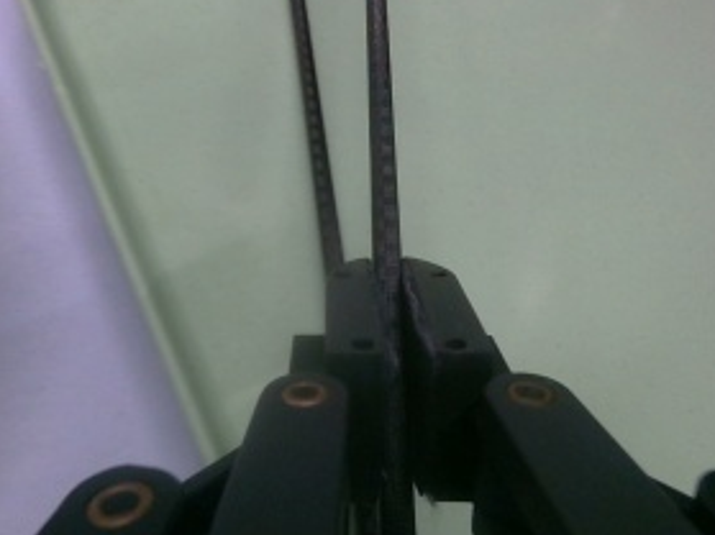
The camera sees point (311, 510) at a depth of 0.053 meters.
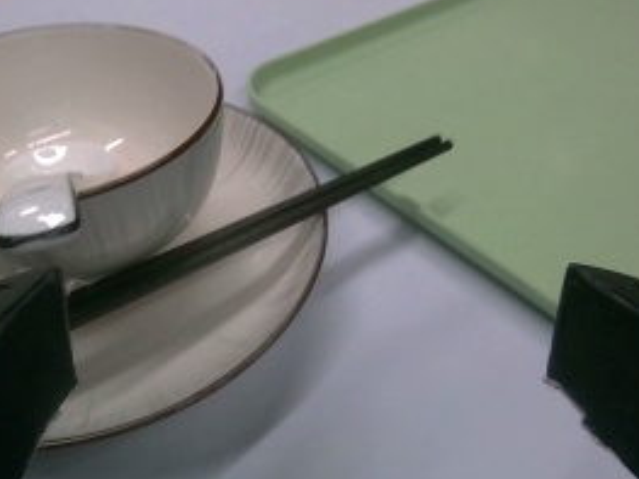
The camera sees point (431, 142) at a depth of 0.225 meters.
